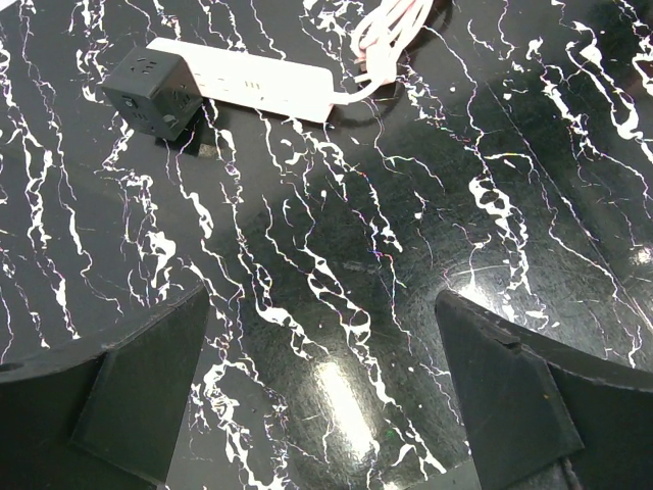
In the picture, is the power strip further left or further right than the black cube near (153, 91)?
=> right
If the gripper travels 20 cm the way it's pointing, do its fingertips stop short of the point level with the black cube near (153, 91)? Return a boolean.
=> true
